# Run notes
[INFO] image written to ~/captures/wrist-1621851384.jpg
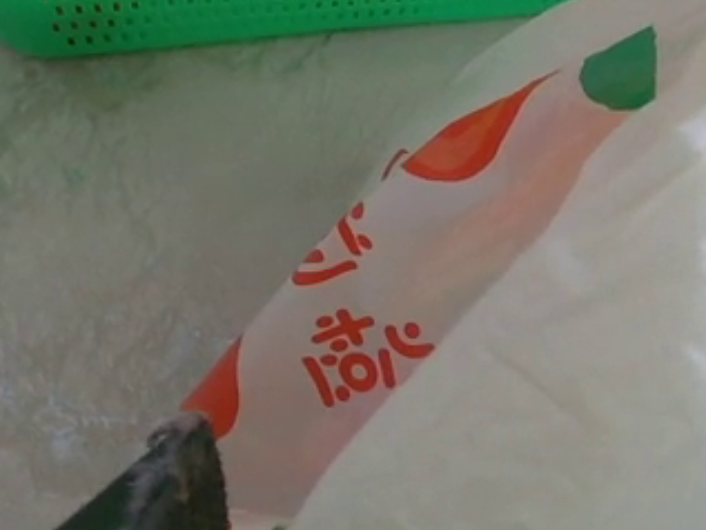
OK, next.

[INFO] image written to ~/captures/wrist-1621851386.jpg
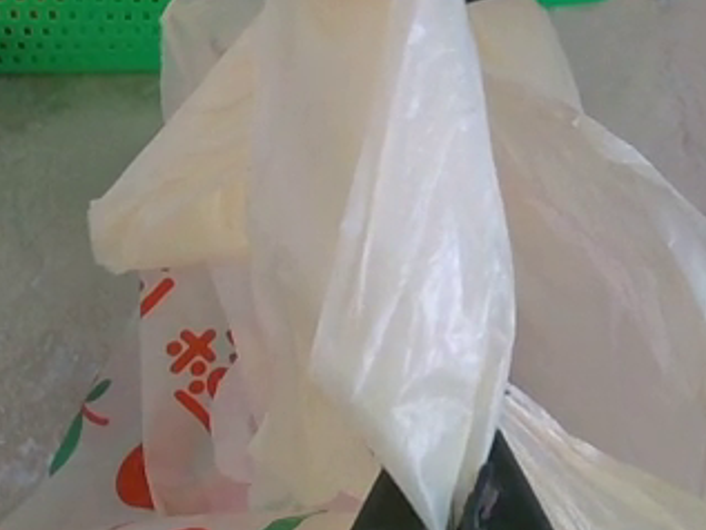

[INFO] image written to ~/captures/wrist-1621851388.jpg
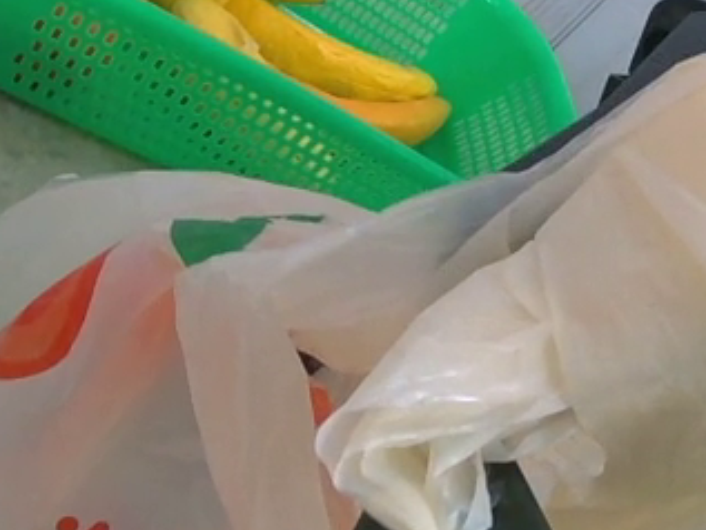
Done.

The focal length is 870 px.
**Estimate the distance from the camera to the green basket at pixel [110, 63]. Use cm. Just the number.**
36.8

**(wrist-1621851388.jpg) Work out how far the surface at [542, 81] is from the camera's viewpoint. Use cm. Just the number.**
57.1

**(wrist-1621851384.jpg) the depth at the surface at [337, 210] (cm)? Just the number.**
36.6

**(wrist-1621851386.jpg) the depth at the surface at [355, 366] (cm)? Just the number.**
8.1

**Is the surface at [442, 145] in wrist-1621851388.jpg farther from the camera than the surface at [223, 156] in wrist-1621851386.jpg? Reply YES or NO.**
YES.

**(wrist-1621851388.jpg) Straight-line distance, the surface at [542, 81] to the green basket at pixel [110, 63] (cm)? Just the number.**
30.9

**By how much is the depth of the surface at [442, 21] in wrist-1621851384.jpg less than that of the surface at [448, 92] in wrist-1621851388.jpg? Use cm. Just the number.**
20.2

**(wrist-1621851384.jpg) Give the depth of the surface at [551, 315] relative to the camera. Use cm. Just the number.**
7.4

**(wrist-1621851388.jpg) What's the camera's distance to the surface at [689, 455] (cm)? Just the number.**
9.4

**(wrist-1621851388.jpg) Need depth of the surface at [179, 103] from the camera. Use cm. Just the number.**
38.4

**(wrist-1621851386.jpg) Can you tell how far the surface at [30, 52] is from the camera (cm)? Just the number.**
37.9

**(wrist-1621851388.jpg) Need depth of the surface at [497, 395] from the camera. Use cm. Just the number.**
8.3

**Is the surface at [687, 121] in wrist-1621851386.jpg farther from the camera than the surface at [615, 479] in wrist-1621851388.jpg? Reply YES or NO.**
YES.

